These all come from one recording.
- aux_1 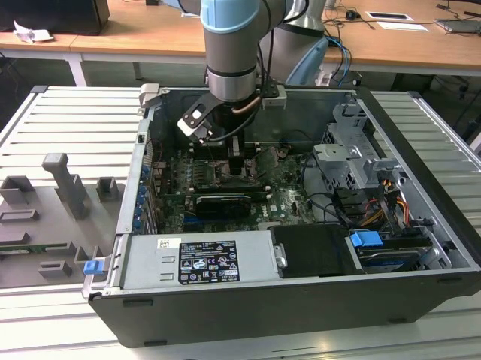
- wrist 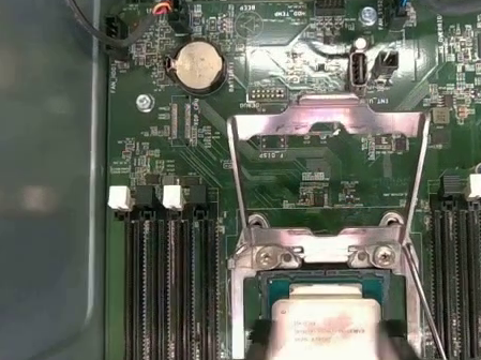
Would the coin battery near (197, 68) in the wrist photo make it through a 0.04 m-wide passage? Yes
